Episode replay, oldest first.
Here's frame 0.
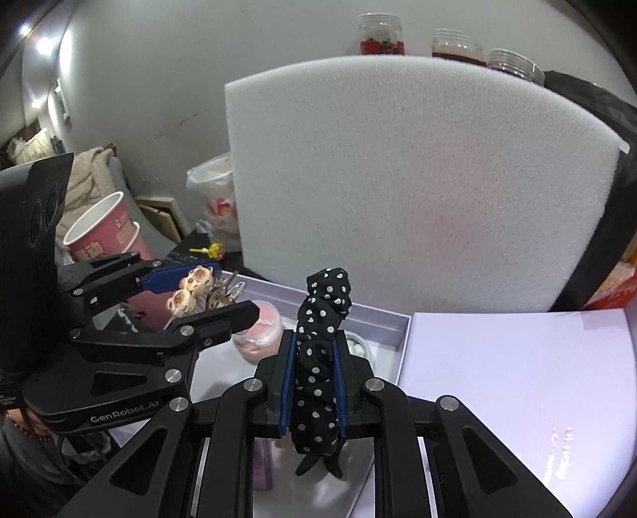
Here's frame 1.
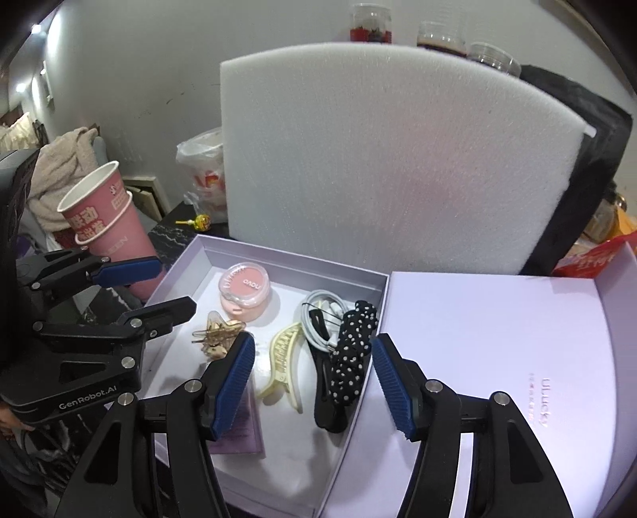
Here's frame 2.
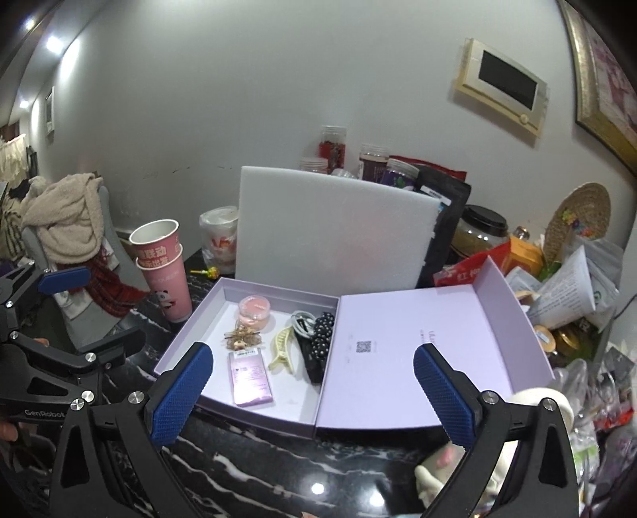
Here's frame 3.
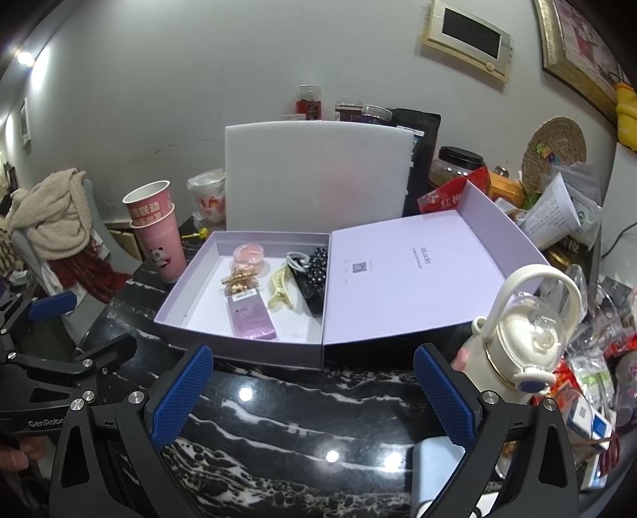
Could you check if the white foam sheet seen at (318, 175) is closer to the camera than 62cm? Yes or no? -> yes
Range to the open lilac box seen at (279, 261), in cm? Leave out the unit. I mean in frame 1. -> 25.3
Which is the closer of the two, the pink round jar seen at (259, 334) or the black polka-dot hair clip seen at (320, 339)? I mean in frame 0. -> black polka-dot hair clip
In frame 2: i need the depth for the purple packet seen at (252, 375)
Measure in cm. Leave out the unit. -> 31.5
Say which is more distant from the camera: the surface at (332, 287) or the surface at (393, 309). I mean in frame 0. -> surface at (393, 309)
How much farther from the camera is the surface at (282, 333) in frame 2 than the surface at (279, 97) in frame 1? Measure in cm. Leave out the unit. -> 20.0
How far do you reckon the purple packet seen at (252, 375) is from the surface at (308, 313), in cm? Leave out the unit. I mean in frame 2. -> 15.0
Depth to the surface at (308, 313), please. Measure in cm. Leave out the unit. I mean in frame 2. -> 42.2
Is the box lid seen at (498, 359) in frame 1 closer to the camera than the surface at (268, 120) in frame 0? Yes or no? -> yes
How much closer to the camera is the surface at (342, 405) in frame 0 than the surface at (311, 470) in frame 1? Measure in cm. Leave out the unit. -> 8.8
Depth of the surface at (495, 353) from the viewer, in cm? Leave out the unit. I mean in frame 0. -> 13.0
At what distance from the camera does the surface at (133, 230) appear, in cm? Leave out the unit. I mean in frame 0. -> 20.4
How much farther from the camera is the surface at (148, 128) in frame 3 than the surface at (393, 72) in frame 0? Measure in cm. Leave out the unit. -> 47.3
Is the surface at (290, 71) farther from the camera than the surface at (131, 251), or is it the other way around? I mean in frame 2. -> surface at (131, 251)
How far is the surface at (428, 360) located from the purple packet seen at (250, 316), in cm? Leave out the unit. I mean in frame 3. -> 27.3
